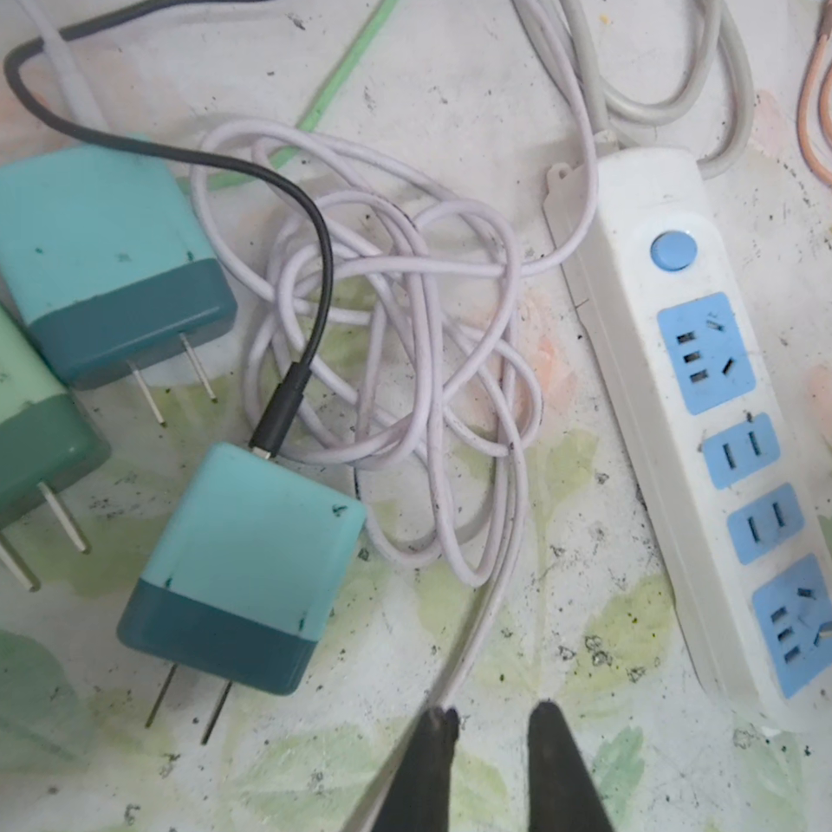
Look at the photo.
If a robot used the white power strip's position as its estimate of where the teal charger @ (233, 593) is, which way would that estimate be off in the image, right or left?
Right.

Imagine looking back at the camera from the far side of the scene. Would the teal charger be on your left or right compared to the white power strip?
Right.

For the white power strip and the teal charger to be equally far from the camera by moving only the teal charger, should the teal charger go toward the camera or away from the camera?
Away from the camera.

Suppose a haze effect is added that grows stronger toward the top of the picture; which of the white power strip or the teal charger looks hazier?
The white power strip.

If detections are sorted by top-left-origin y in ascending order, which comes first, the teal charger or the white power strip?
The white power strip.

